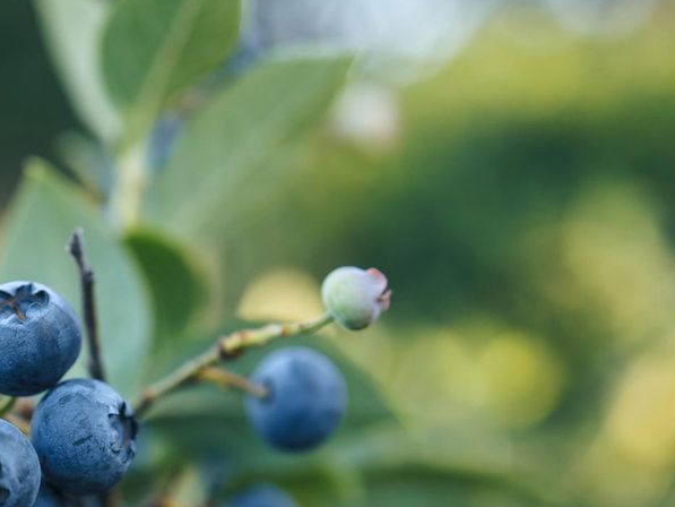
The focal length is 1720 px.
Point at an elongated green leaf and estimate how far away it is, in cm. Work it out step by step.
Position in the image: (58, 273)
Edges: (20, 182), (145, 362)
Size in the image = √((145 − 20)² + (362 − 182)²) = 219 px
Real size ≈ 3.3 cm
Distance from the camera = focal length × real size / size in the image = 1720 × 3.3 / 219 = 25.9 cm
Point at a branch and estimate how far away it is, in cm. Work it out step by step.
Position in the image: (222, 355)
Edges: (135, 404), (330, 315)
Size in the image = √((330 − 135)² + (404 − 315)²) = 214 px
Real size ≈ 2.8 cm
Distance from the camera = focal length × real size / size in the image = 1720 × 2.8 / 214 = 22.5 cm
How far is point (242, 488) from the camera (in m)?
0.274
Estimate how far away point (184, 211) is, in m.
0.282
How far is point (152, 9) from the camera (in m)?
0.264
